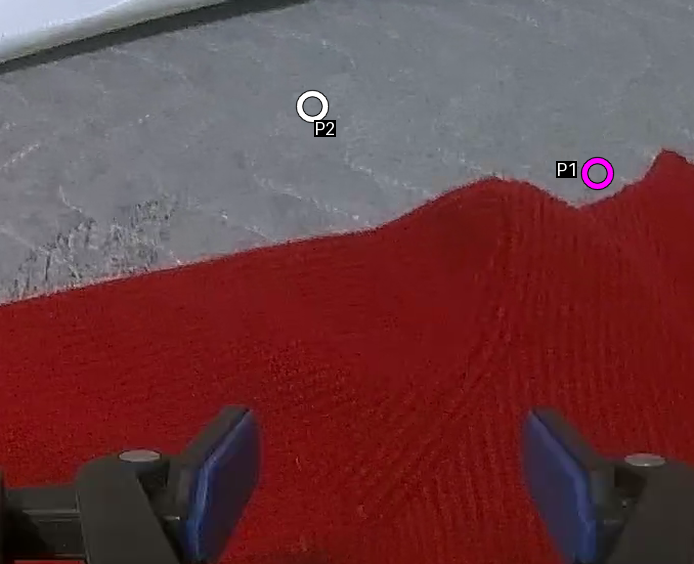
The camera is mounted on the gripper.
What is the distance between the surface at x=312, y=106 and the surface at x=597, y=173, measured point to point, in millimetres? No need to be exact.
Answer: 175 mm
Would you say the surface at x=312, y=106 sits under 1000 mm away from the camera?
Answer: yes
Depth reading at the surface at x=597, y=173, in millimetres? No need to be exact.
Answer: 426 mm
